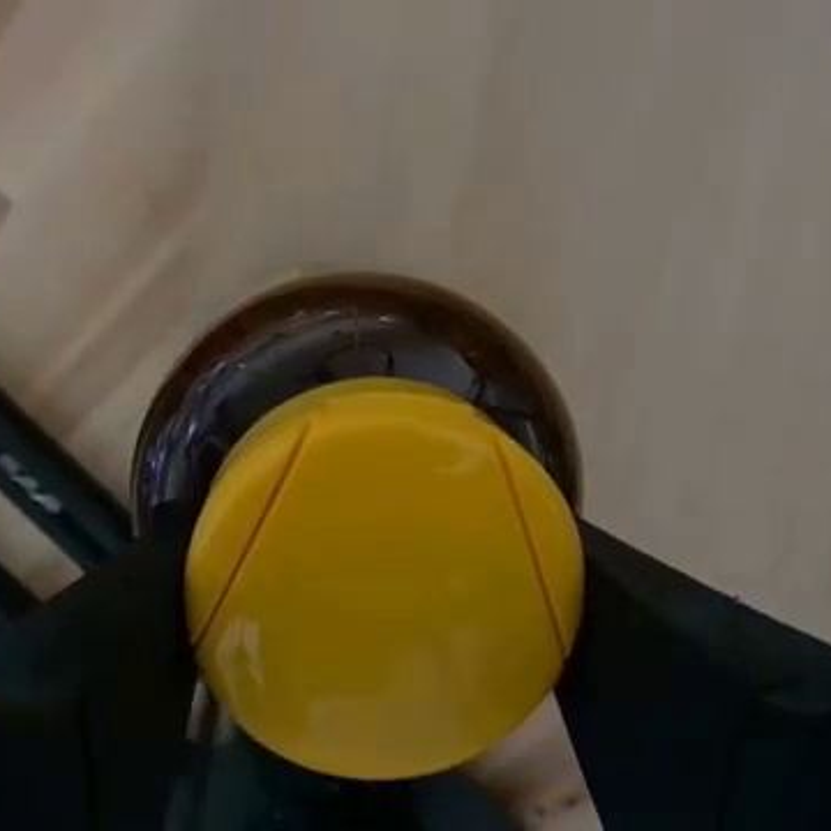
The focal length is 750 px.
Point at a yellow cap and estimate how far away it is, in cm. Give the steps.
Position in the image: (386, 566)
Edge pixels: (295, 759), (472, 406)
Apparent span = sqrt((472 - 295)^2 + (759 - 406)^2) = 395 px
Actual span: about 4.6 cm
Distance = focal length * actual span / apparent span = 750 * 4.6 / 395 = 8.7 cm
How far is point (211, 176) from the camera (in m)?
0.209
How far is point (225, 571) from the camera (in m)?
0.083
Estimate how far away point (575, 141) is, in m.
0.199
